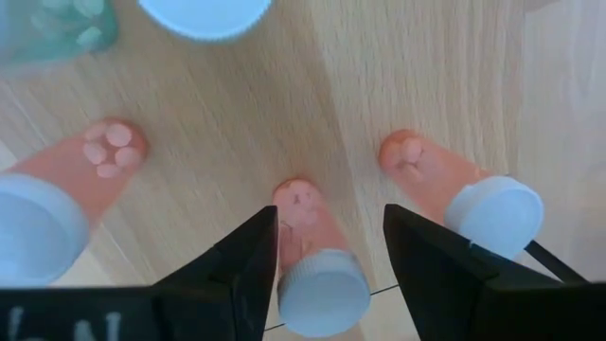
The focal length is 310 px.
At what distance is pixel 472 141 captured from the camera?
14.2cm

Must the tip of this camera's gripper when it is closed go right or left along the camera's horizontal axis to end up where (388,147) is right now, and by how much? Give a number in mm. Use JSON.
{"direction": "right", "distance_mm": 27}

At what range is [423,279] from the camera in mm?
79

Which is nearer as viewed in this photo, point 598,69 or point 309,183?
point 309,183

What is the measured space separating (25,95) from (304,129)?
0.327ft

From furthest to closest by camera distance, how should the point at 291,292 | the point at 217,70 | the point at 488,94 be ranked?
the point at 488,94, the point at 217,70, the point at 291,292

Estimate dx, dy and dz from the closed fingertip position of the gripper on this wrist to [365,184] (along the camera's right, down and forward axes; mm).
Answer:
(19, -12, 32)

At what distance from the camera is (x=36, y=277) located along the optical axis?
0.208 ft

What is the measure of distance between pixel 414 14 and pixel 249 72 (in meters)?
0.066

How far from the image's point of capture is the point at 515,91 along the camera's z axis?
0.444 ft

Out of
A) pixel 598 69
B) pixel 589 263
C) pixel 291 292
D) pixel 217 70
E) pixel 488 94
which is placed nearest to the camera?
pixel 291 292

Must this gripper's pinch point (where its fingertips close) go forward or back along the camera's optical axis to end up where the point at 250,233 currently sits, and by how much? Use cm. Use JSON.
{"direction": "back", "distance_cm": 2.8}

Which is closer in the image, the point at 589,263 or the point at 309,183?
the point at 309,183

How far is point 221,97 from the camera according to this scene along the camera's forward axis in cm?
11.6

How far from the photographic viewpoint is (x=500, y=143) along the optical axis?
145 millimetres

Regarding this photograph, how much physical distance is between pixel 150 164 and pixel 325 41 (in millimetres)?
83

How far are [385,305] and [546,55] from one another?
18.5 cm

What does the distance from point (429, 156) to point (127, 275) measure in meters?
0.141

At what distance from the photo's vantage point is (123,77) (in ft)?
0.355

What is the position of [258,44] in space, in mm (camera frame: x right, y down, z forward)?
(-16, -46, 111)

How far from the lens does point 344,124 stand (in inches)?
5.06

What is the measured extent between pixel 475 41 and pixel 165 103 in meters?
0.125

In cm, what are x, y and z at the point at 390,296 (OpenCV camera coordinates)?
(6.0, 8.5, 20.5)

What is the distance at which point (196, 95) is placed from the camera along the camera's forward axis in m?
0.115

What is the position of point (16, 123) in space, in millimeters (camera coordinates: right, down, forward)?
(-102, -17, 108)

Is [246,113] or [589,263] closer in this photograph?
[246,113]

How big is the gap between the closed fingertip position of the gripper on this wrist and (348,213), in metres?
0.039
